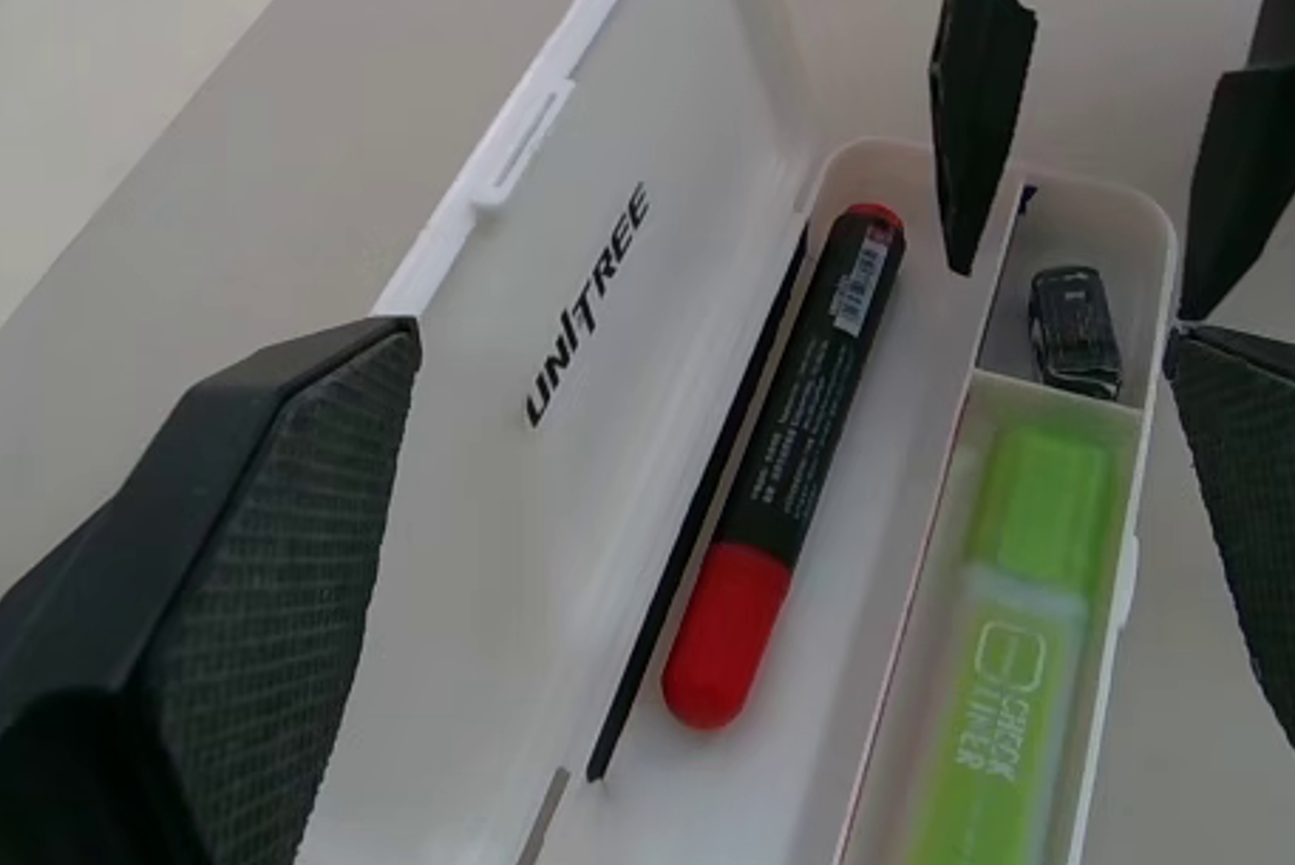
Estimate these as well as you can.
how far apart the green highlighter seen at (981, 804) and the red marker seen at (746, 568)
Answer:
Roughly 2.3 inches.
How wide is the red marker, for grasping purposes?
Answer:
Roughly 0.7 inches.
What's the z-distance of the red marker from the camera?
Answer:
Roughly 8.6 inches.
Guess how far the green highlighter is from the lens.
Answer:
Approximately 7.7 inches.
